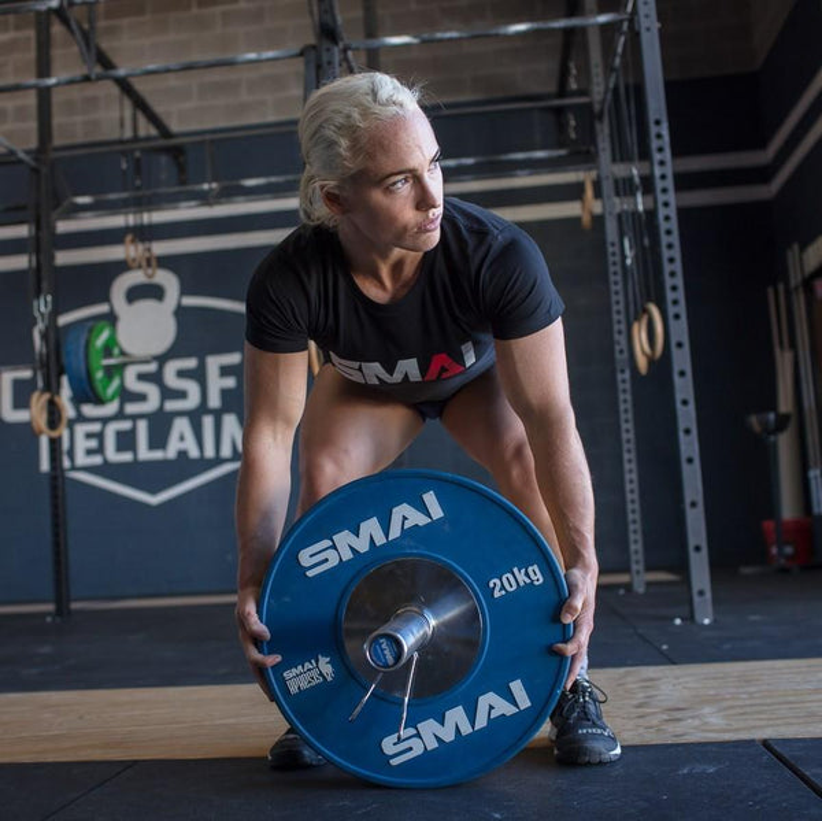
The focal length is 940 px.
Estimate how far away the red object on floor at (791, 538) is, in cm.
535.7
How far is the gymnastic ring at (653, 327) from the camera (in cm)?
334.6
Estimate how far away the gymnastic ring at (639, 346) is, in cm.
372.7
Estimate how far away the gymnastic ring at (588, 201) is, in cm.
468.8
